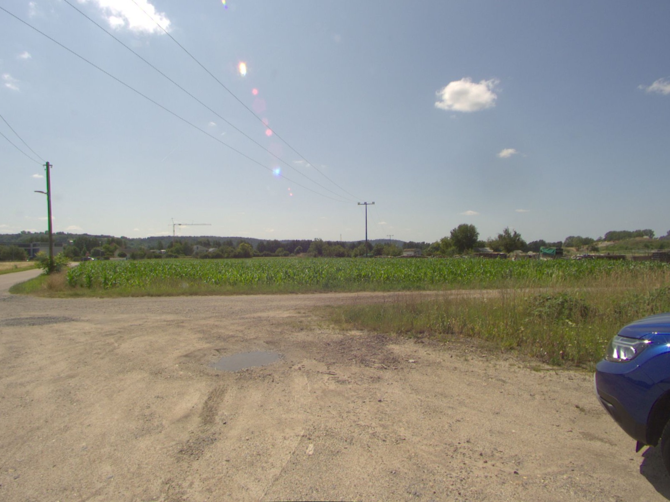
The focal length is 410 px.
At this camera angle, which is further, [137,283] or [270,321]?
[137,283]

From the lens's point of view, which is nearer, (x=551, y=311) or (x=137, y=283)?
(x=551, y=311)

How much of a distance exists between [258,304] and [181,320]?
3.38 metres

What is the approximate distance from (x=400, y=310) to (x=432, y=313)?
0.94m

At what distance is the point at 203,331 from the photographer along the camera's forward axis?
316 inches

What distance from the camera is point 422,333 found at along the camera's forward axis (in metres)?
7.64

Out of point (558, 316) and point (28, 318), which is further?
point (28, 318)

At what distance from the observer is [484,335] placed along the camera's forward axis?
279 inches

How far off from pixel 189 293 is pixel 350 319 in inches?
310

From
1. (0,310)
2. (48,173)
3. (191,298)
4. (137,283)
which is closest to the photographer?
(0,310)

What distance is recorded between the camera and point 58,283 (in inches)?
664

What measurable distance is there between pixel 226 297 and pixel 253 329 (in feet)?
19.3

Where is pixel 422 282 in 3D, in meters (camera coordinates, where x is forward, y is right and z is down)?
(20.24, 4.23, 1.46)

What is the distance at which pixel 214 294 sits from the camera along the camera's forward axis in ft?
48.1

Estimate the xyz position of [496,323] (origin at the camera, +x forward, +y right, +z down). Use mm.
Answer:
(8120, 3103, 1363)

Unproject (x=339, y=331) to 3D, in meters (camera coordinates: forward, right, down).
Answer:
(8.33, 0.08, 1.57)

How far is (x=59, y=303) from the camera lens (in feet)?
40.7

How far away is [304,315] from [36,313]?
23.0 feet

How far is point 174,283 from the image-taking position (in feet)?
53.4

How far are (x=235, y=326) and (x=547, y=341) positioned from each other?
5721 millimetres

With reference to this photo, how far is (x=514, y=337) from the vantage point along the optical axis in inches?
262

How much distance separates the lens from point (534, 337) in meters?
6.63

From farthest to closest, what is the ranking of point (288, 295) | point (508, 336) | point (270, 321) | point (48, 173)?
1. point (48, 173)
2. point (288, 295)
3. point (270, 321)
4. point (508, 336)
